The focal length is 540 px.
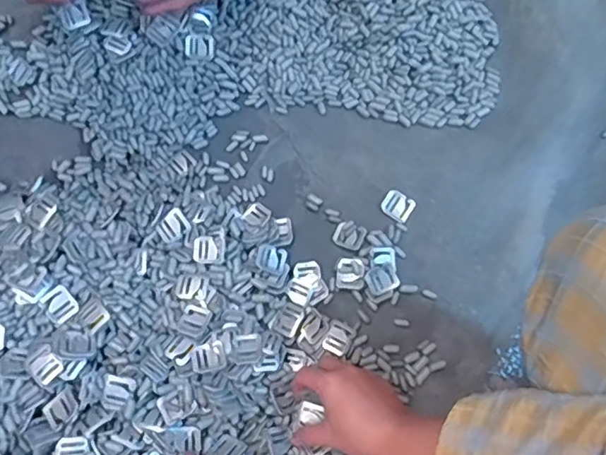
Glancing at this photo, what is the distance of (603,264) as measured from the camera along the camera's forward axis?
0.333 metres

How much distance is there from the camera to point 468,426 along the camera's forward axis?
1.309 ft

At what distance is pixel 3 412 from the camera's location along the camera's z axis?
0.545m

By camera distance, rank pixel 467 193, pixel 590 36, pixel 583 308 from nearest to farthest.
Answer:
pixel 583 308 < pixel 467 193 < pixel 590 36

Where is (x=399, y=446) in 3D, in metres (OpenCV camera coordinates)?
(0.079, 0.179, 0.442)

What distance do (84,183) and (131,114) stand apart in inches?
4.04

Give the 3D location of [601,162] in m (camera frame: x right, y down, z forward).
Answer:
(0.354, -0.077, 0.640)

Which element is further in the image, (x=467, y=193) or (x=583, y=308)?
(x=467, y=193)

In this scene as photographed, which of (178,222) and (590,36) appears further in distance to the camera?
(590,36)

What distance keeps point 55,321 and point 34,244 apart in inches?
3.32

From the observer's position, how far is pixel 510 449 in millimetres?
362

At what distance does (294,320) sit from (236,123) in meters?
0.262

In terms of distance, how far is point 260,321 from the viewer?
60.4cm

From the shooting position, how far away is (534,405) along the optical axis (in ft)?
1.214

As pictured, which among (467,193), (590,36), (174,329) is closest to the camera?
(174,329)

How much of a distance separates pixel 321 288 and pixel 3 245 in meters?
0.355

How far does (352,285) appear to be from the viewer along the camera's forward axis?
0.613 meters

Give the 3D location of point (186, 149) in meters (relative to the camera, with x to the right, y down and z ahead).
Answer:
(-0.146, -0.097, 0.674)

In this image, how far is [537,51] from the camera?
0.710 m

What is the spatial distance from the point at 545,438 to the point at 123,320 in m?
0.425

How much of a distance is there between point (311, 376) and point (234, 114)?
345 mm

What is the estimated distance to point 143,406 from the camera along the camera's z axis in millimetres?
544

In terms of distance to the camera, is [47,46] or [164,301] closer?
[164,301]
